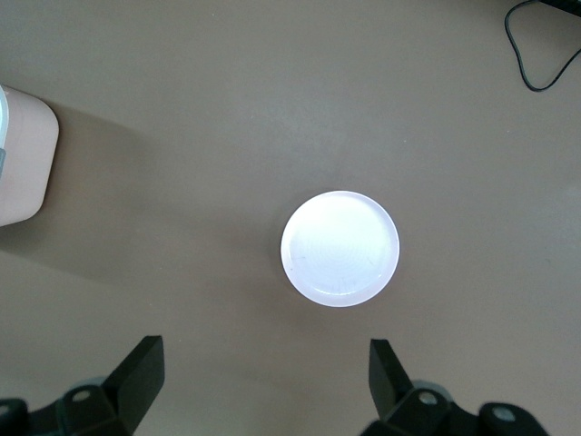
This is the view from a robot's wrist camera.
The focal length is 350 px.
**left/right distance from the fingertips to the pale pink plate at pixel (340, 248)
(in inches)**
right: 3.6 inches

